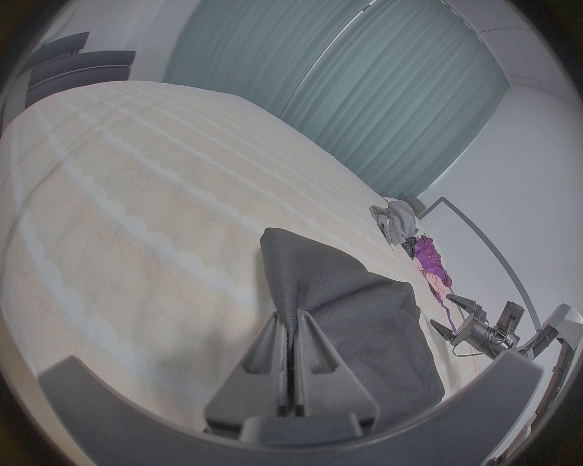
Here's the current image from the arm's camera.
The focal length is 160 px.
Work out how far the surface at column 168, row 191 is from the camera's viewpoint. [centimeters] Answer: 13.5 centimeters
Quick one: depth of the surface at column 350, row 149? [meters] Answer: 1.388 meters
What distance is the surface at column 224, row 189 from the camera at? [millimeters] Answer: 187 millimeters
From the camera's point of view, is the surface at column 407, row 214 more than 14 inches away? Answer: yes
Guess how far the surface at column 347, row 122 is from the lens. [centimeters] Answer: 123.4 centimeters
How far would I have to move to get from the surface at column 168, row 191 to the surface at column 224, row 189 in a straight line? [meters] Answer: 0.068 meters
